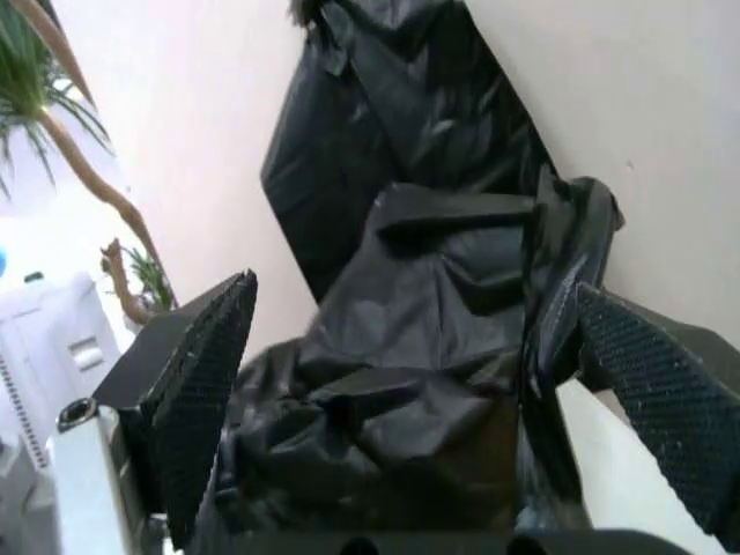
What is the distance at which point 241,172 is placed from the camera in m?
0.641

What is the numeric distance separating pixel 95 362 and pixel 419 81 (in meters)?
1.295

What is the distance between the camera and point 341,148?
48.4 cm

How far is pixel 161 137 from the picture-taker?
2.367 feet

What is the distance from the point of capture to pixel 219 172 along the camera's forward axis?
2.185ft

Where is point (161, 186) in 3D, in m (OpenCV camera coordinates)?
(-0.413, -0.143, 0.750)

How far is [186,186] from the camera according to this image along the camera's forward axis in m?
0.716

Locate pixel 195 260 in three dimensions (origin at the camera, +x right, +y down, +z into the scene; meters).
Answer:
(-0.340, -0.031, 0.745)

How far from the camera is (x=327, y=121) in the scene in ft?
1.585

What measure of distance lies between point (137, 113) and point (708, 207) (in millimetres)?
898

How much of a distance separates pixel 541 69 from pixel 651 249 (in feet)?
0.594

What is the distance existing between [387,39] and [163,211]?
1.822ft

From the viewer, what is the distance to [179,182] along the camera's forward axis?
72.2 centimetres

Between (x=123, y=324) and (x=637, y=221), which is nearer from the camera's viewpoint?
(x=637, y=221)

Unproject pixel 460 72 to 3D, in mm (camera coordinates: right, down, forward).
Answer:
(100, -167, 397)

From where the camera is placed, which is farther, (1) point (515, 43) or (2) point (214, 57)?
(2) point (214, 57)

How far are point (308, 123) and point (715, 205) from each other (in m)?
0.438

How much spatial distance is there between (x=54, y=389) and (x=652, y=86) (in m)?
1.490

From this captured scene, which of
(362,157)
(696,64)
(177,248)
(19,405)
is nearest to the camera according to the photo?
(696,64)

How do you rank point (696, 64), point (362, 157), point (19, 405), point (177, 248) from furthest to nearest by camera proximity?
point (19, 405) > point (177, 248) > point (362, 157) > point (696, 64)

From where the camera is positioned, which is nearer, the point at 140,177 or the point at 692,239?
the point at 692,239

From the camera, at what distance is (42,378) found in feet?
3.637

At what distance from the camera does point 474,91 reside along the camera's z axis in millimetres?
397
